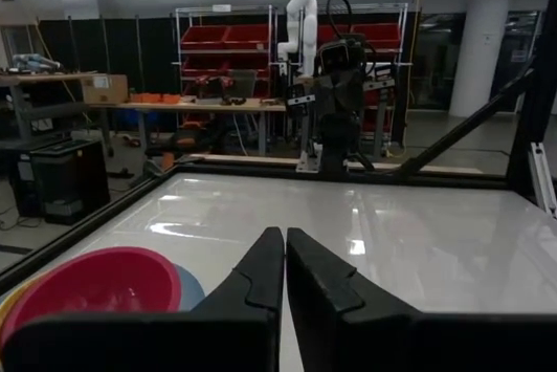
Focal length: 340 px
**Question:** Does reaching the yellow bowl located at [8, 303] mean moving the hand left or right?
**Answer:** left

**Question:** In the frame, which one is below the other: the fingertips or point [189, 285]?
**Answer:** point [189, 285]

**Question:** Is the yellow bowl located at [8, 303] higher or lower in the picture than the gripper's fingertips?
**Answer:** lower

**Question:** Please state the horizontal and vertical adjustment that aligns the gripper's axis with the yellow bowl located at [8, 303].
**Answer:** left: 0.189 meters, then down: 0.104 meters

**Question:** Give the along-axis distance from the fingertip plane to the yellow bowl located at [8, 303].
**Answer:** roughly 0.099 meters

